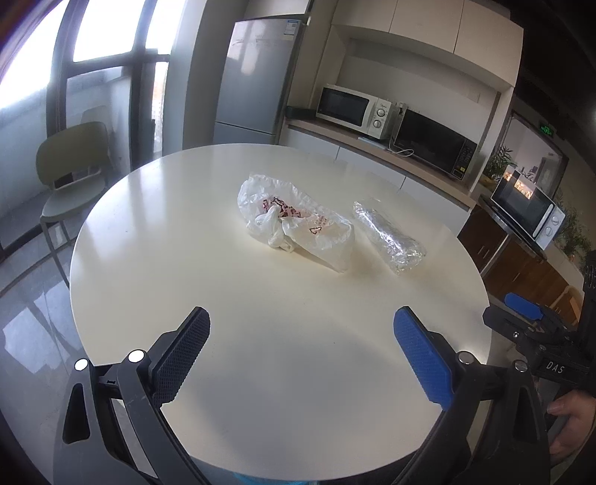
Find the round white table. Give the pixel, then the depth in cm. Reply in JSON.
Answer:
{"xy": [261, 354], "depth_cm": 18.1}

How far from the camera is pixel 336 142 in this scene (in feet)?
3.836

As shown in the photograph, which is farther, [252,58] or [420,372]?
[252,58]

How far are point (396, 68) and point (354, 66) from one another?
1.047ft

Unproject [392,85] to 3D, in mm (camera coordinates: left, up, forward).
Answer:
(-649, 1157, 1251)

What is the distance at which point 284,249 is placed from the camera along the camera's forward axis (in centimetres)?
29.6

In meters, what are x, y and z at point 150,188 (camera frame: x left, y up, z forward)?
(0.277, 0.106, 0.344)

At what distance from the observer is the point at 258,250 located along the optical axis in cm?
28.6

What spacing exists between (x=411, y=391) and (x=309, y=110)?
1490 mm

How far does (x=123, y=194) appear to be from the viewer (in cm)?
31.2

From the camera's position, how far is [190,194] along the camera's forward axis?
1.165ft

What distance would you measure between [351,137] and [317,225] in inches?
40.61

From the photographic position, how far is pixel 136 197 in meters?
0.313

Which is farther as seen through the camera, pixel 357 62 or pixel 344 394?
pixel 357 62

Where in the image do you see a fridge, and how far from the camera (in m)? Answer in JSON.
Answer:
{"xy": [257, 78], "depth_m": 1.092}

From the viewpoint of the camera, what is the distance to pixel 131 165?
1493 mm

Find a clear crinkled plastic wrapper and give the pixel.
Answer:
(389, 237)

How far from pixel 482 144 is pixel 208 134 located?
1.996m

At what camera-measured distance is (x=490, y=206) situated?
89.2cm

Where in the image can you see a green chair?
(75, 164)

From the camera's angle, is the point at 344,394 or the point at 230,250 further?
the point at 230,250
